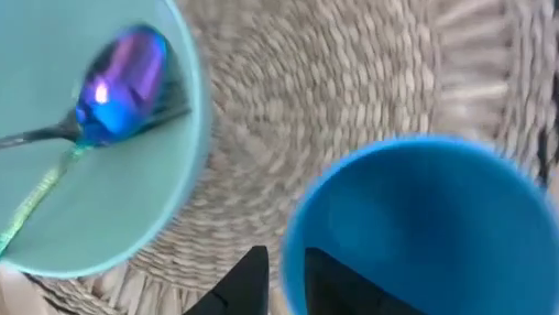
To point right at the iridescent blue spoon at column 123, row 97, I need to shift seven centimetres to the left and four centimetres up.
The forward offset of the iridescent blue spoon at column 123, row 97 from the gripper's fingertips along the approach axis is nine centimetres.
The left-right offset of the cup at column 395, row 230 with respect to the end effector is six centimetres to the right.
